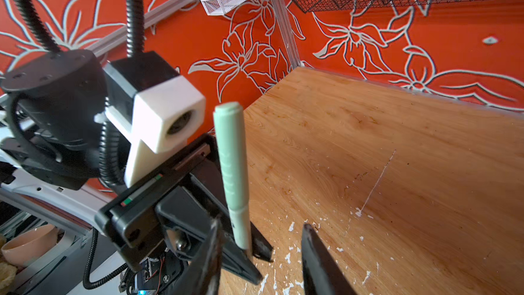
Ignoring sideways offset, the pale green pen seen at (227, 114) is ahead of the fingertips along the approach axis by one centimetre.
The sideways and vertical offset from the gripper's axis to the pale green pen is one centimetre left and five centimetres up.
